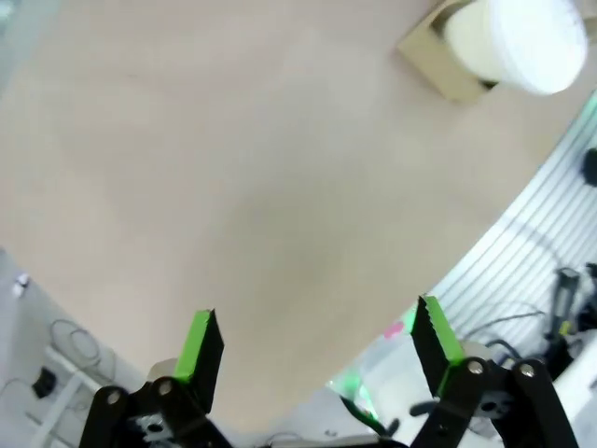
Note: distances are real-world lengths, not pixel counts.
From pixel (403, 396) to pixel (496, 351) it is 302 mm.
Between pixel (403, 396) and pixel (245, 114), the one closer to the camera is pixel (245, 114).
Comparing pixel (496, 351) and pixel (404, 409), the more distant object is pixel (496, 351).
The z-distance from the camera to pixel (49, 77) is 309 mm.
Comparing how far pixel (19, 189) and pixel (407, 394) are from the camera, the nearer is pixel (19, 189).
